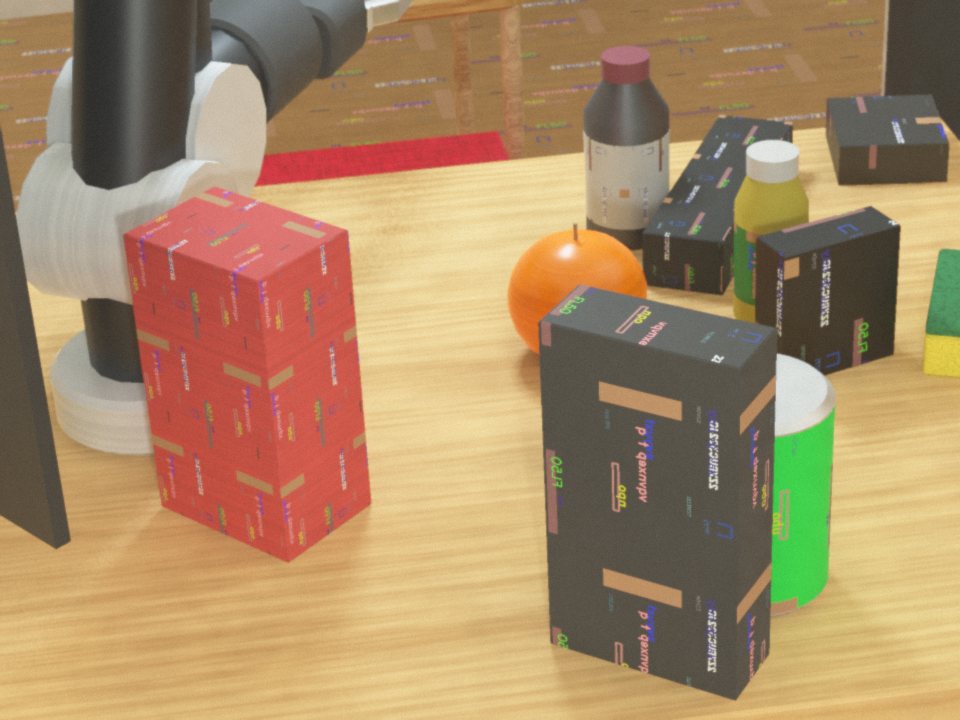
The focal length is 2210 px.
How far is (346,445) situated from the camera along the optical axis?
1128 millimetres

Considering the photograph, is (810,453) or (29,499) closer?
(29,499)

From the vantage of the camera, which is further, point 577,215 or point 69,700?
point 577,215

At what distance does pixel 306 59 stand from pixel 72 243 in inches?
8.26

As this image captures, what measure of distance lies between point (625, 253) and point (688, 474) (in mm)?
315

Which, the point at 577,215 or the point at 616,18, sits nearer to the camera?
the point at 577,215

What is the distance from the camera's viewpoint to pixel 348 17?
4.356ft

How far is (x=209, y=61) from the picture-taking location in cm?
120.3

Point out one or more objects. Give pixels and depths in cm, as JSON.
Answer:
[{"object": "bottle", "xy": [625, 148], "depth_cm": 136.2}]

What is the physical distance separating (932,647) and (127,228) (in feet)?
1.515

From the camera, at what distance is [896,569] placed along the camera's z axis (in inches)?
42.90

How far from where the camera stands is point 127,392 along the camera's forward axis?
3.952 ft

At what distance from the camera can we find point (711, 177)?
1.399m

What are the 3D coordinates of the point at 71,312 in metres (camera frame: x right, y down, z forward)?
(-0.252, -0.029, 1.361)

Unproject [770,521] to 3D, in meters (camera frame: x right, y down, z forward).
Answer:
(0.131, 0.073, 0.994)

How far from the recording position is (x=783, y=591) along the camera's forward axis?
1.049m

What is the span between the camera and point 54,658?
41.69 inches

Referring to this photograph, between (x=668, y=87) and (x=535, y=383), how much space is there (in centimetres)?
263.7
